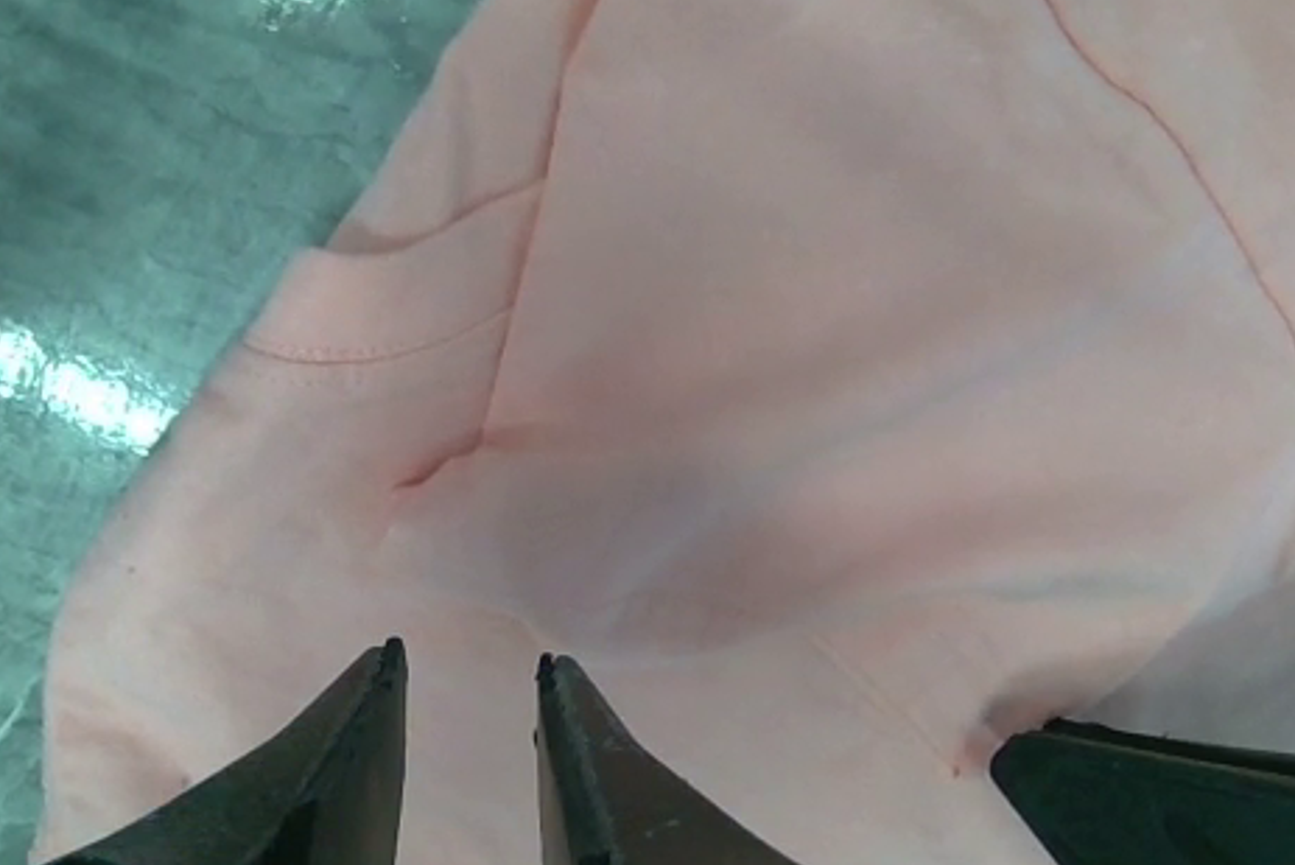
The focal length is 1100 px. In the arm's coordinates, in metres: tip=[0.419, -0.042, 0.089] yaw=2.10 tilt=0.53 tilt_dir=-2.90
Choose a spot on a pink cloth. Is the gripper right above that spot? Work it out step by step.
Pink cloth: at (857, 326)
Going straight down, the gripper lands at: (425, 497)
Gap right in the image ≈ 0.085 m
Gap up in the image ≈ 0.033 m
Image right, in the arm's axes = (cos(yaw), sin(yaw)) = (cos(2.10), sin(2.10)) = (-0.505, 0.863)
Image up, in the arm's axes = (-sin(yaw), cos(yaw)) = (-0.863, -0.505)
Move = gap right × image right + gap up × image up = 0.085 × (-0.505, 0.863) + 0.033 × (-0.863, -0.505) = (-0.071, 0.057) m
New position = tip + move = (0.419, -0.042) + (-0.071, 0.057) = (0.348, 0.015) m
Distance to move = √((-0.071)² + 0.057²) = 0.091 m
Lined up (within 0.02 m)? 0.091 ≥ 0.02, so no
